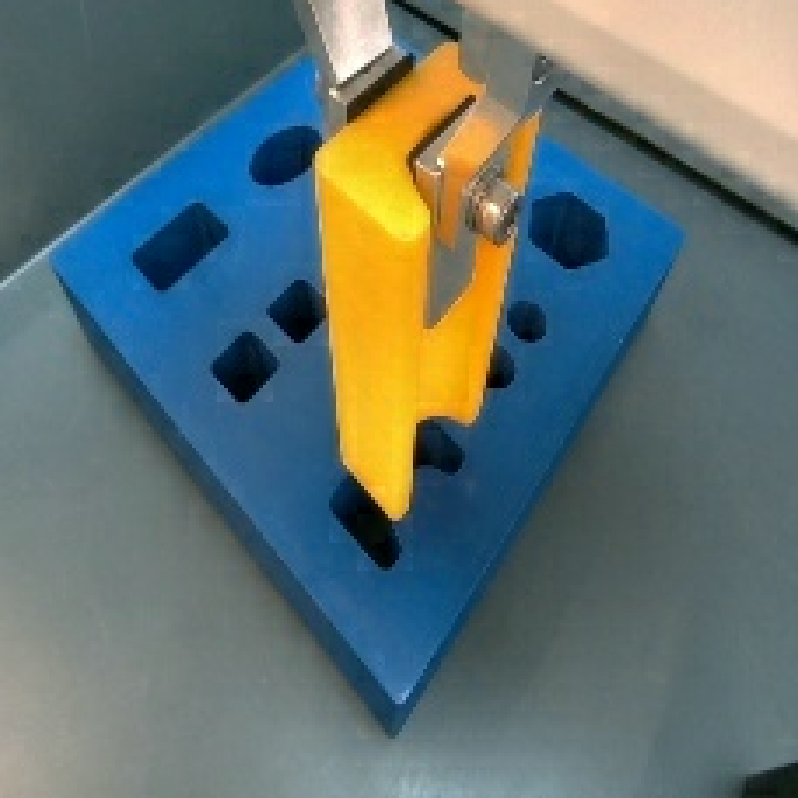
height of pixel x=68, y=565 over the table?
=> 0 mm
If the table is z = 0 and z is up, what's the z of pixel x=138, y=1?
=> 67 mm
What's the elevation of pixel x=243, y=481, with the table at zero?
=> 49 mm
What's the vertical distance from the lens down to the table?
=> 242 mm
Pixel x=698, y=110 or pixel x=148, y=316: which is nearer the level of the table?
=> pixel x=148, y=316
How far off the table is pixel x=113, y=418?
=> 0 mm
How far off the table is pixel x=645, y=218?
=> 49 mm
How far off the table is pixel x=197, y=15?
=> 47 mm
